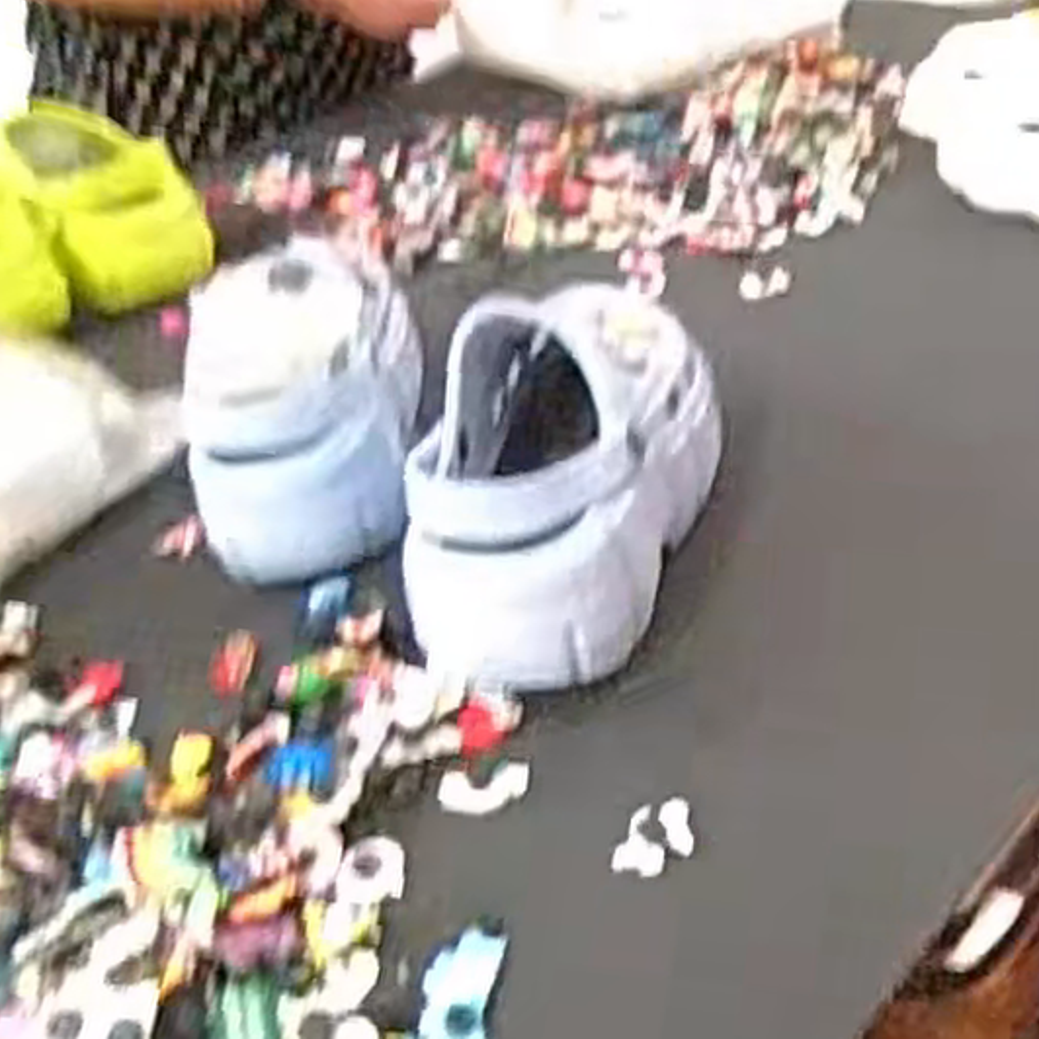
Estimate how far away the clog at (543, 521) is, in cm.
61.4
